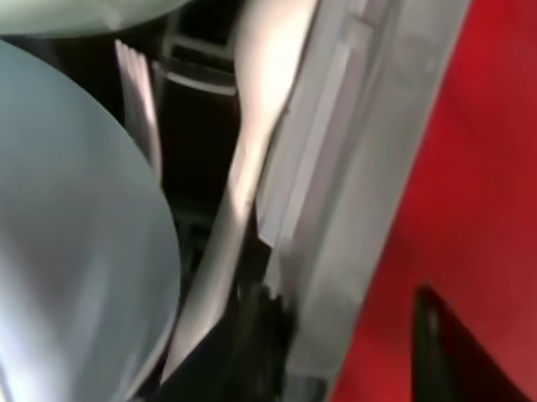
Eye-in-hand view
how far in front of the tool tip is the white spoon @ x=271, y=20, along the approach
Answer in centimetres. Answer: 5.1 centimetres
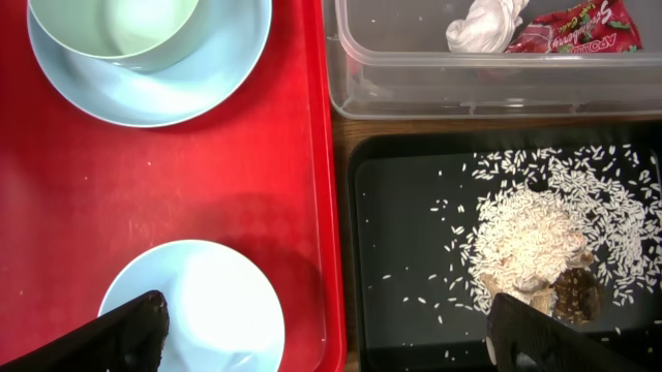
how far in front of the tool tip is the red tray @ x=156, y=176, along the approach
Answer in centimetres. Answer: 16.8 centimetres
